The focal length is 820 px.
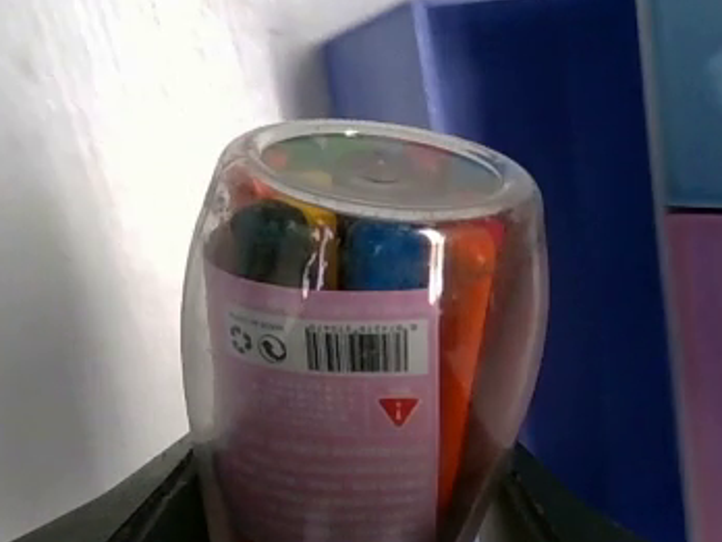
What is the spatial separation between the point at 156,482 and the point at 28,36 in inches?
7.86

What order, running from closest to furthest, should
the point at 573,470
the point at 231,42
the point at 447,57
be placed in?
the point at 231,42 → the point at 447,57 → the point at 573,470

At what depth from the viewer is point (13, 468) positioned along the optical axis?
271 millimetres

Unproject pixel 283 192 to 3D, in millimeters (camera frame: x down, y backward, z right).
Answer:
(-9, -96, -9)

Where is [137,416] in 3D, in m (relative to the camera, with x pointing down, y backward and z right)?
(0.052, -0.287, -0.079)

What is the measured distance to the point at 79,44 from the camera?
271 mm

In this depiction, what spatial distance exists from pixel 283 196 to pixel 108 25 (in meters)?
0.20

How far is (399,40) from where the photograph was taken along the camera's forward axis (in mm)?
246

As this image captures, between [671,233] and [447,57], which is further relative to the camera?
[447,57]

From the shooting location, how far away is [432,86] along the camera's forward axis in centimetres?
23.9

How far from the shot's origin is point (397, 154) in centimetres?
11.3

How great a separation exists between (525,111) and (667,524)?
194 mm

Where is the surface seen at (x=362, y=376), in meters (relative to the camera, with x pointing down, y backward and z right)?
(0.012, -0.094, 0.000)

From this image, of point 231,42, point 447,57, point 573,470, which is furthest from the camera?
point 573,470

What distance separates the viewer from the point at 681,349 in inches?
10.78

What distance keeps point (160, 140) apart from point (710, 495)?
0.23 meters

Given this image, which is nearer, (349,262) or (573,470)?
(349,262)

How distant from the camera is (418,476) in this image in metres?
0.10

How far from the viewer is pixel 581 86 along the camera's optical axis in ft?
1.13

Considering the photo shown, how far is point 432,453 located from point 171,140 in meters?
0.21

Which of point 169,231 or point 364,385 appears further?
point 169,231

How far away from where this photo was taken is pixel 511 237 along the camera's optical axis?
100mm
